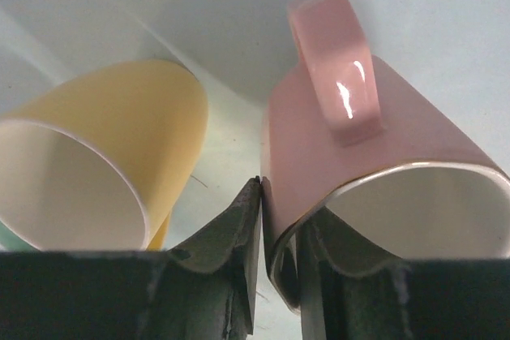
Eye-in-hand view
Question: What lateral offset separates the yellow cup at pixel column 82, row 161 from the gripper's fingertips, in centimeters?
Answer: Left by 10 centimeters.

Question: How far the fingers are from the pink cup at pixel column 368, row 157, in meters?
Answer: 0.06 meters.

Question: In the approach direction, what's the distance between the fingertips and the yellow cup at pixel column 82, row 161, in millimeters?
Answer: 24 millimeters.

